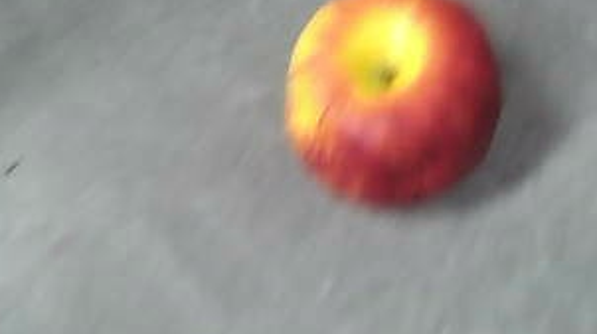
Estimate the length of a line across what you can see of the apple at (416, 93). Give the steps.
Actual size ≈ 6.8 cm
Opposite edges: (287, 93), (499, 93)
Size in the image = 499 − 287 = 212 px
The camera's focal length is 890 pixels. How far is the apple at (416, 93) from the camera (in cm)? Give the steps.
Distance from the camera = focal length × actual size ÷ size in the image = 890 × 6.8 ÷ 212 = 28.5 cm
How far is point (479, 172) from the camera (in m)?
0.328
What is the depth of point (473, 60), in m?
0.280
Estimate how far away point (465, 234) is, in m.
0.320
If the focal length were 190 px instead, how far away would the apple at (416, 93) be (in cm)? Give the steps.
Distance from the camera = focal length × actual size ÷ size in the image = 190 × 6.8 ÷ 212 = 6.1 cm
